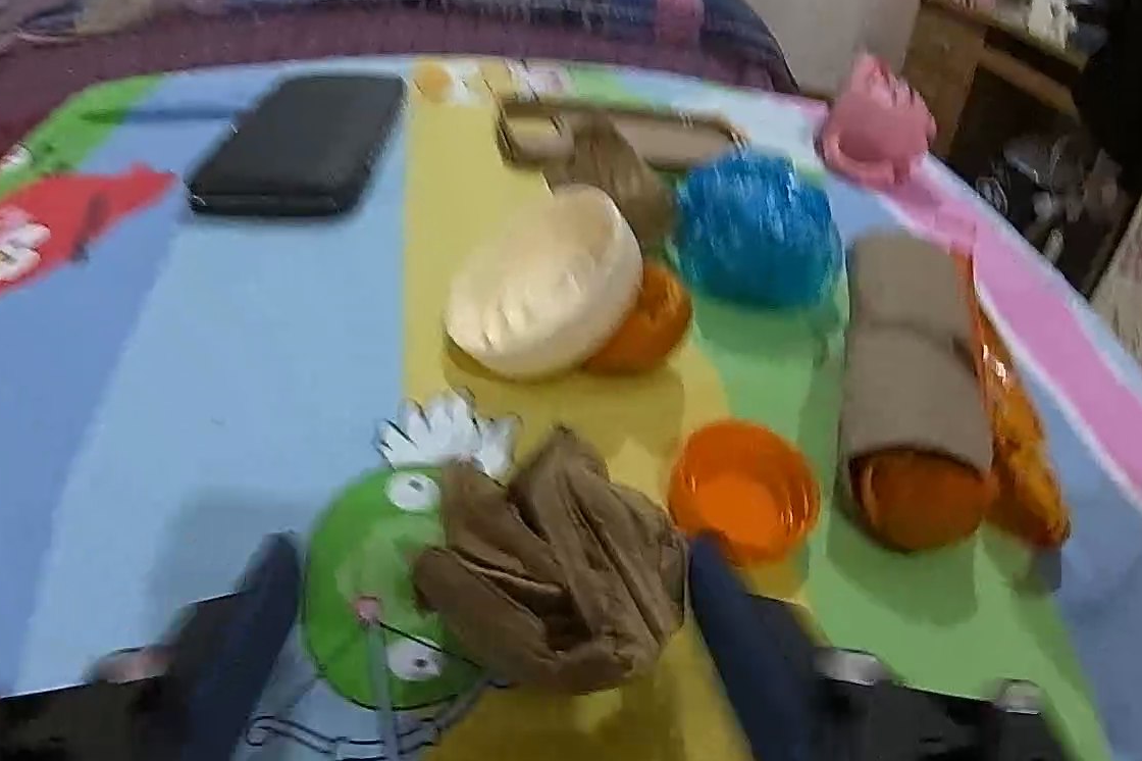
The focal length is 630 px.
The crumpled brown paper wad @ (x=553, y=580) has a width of four centimetres.
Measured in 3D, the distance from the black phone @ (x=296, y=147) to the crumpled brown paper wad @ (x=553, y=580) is twenty-four centimetres.
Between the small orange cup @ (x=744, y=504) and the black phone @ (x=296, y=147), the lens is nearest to the small orange cup.
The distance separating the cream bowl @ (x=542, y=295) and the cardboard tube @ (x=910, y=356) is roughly eleven centimetres.
